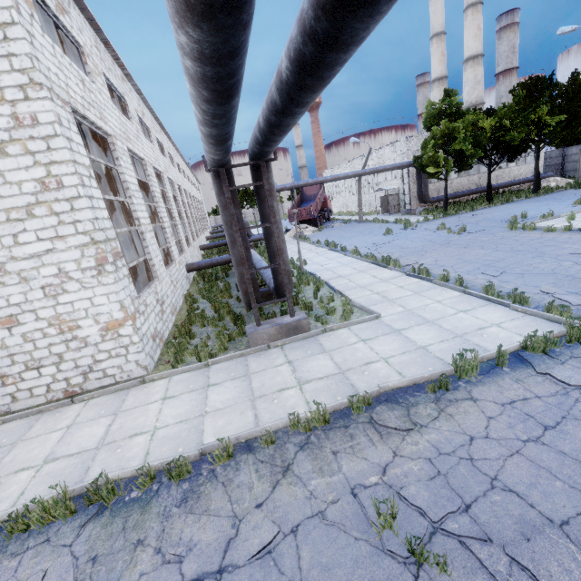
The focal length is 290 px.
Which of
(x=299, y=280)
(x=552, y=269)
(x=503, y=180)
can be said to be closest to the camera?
(x=552, y=269)

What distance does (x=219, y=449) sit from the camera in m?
4.57

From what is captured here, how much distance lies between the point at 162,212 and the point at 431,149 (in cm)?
2341

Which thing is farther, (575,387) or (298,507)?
(575,387)

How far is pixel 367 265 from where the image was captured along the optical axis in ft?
48.0

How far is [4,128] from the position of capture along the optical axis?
6.02 m

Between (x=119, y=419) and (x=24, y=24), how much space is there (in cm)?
833

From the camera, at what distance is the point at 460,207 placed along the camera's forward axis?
26344 mm

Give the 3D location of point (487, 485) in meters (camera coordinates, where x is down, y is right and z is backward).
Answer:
(2.40, 2.42, -3.58)

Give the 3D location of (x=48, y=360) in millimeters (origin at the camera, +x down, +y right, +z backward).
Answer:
(1771, -6090, -7312)

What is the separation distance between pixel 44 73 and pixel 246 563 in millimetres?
9484

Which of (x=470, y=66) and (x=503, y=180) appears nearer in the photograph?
(x=503, y=180)

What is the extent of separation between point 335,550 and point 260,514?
0.98 metres

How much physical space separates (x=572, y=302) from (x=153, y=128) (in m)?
22.9

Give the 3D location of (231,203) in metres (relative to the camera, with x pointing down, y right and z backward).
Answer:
(-2.15, -1.45, -7.21)

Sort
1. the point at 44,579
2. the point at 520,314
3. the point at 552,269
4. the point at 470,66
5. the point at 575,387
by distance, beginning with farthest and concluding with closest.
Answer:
the point at 470,66 → the point at 552,269 → the point at 520,314 → the point at 575,387 → the point at 44,579

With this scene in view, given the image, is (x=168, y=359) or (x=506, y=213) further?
(x=506, y=213)

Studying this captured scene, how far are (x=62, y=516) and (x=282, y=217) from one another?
74.5 metres

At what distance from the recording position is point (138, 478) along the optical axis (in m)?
4.66

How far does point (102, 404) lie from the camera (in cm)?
696

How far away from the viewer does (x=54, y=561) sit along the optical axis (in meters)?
3.68

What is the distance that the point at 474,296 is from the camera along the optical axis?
880 centimetres

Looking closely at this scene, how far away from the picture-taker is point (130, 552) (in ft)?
11.9
